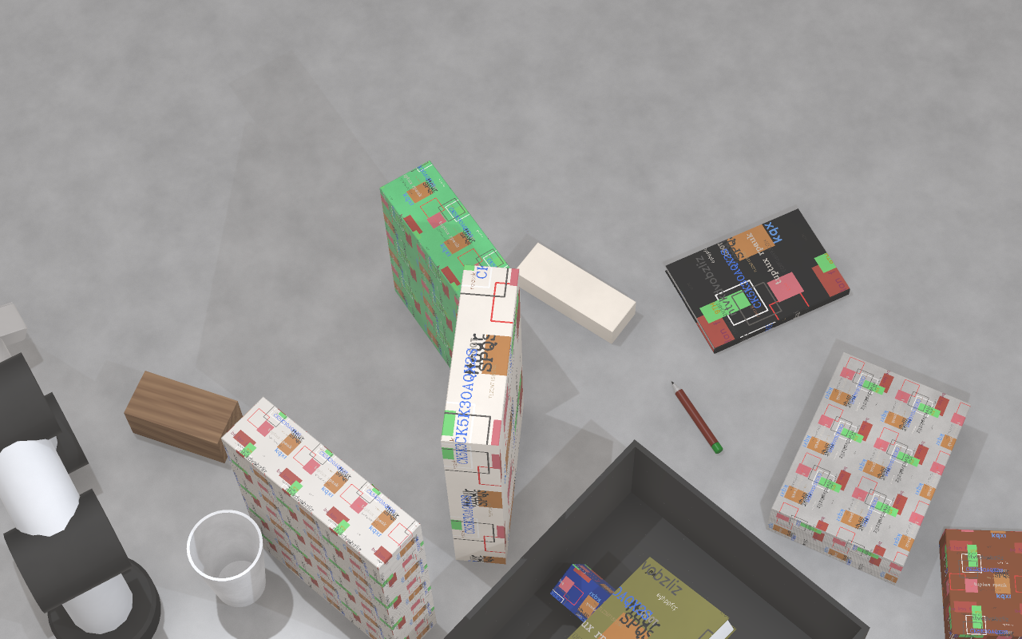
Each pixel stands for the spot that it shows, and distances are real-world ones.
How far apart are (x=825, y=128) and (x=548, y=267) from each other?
389 millimetres

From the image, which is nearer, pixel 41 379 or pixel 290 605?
pixel 290 605

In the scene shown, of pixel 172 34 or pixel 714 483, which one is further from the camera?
pixel 172 34

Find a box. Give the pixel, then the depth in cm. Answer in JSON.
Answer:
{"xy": [331, 525], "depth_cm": 173.1}

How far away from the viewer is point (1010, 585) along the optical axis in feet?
6.357

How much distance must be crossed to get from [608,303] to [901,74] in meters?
0.490

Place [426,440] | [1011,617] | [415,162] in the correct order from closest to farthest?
[1011,617] < [426,440] < [415,162]

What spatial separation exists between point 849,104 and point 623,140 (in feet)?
0.903

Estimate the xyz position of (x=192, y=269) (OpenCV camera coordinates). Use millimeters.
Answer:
(-366, -57, 2177)

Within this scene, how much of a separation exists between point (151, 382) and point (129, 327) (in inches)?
4.55

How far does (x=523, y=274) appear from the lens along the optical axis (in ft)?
6.992

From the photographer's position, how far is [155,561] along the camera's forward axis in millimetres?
2009

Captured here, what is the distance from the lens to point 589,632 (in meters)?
1.845

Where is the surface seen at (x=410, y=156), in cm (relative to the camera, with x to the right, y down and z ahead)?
(-11.9, -19.4, 224.5)

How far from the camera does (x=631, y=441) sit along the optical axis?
206.4 cm

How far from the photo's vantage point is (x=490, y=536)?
193.3 centimetres

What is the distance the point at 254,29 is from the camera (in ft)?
7.670

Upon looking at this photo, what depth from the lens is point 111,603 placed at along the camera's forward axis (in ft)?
6.198
